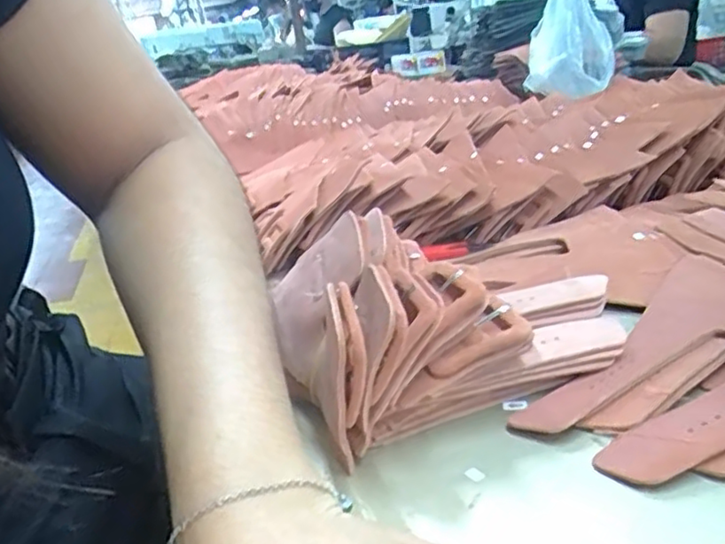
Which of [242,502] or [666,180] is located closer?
[242,502]

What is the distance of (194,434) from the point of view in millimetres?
233

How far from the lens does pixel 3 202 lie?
26.2cm

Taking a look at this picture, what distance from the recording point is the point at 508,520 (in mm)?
253

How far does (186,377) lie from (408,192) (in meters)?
0.317

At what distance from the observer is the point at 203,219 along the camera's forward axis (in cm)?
30.3

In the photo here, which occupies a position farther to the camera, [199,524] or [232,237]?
[232,237]

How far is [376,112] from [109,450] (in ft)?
2.516

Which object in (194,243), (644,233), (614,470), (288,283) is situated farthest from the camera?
(644,233)

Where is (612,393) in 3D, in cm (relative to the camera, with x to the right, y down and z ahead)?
(11.8, 5.8, 30.9)

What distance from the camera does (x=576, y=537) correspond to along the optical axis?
242 mm

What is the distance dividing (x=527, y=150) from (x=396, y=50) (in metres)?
1.611

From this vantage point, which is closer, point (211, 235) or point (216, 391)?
point (216, 391)

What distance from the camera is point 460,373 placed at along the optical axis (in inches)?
11.70

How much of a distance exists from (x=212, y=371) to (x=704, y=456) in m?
0.197

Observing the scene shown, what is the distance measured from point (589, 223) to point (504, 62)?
715 millimetres

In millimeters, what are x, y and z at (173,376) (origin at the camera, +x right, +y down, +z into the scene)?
(-72, 40, 253)

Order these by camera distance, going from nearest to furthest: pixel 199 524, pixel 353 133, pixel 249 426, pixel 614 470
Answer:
pixel 199 524, pixel 249 426, pixel 614 470, pixel 353 133

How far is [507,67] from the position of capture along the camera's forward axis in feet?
3.681

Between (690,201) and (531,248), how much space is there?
13.7cm

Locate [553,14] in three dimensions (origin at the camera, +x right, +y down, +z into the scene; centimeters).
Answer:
(27.9, -37.6, 96.2)

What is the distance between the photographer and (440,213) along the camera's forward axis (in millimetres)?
526

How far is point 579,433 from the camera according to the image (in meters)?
0.292
